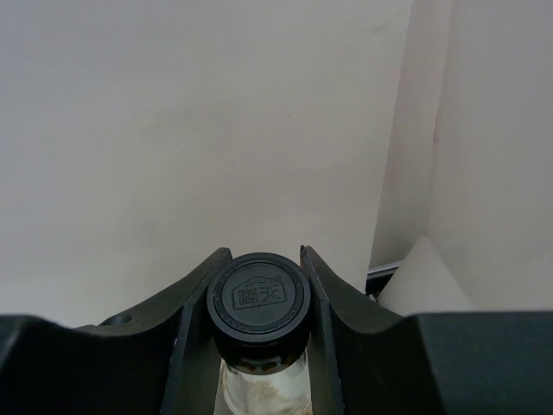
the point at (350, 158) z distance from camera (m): 0.390
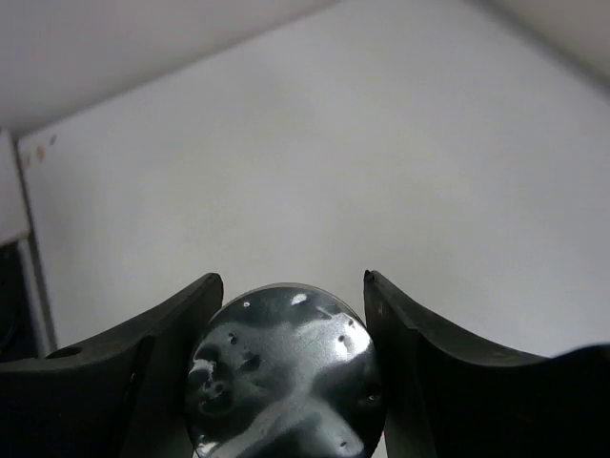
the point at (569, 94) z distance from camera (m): 0.472
